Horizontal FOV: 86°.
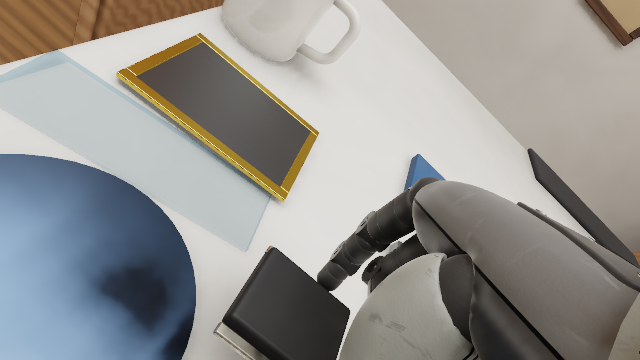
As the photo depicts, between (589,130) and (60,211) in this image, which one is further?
(589,130)

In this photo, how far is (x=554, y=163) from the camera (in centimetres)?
180.0

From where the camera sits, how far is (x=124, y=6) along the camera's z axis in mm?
739

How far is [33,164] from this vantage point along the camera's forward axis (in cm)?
15.7

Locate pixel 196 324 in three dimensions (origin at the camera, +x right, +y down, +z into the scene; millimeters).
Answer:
(-59, 69, 167)

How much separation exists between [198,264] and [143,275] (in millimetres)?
29

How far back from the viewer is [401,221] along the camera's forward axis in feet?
0.414

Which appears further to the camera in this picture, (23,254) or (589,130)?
(589,130)

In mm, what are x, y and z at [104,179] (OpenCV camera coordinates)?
(-108, 0, 173)

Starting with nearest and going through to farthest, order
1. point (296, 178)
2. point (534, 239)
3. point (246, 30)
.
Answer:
1. point (534, 239)
2. point (296, 178)
3. point (246, 30)

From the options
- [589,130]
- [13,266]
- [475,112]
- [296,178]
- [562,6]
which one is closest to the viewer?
[13,266]

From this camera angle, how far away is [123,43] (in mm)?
235

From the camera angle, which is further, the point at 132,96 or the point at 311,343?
the point at 132,96

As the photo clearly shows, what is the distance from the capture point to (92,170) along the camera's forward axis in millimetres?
172

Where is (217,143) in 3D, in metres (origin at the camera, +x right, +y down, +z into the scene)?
(-0.067, -0.024, 0.227)

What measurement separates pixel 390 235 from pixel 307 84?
9.98 inches

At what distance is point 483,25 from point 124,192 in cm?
177.8

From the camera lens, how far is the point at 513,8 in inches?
59.20

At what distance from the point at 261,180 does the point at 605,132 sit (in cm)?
199.8

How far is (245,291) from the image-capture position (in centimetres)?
13.3

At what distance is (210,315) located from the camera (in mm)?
173

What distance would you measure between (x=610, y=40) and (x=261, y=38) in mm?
1769

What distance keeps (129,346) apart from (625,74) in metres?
2.020
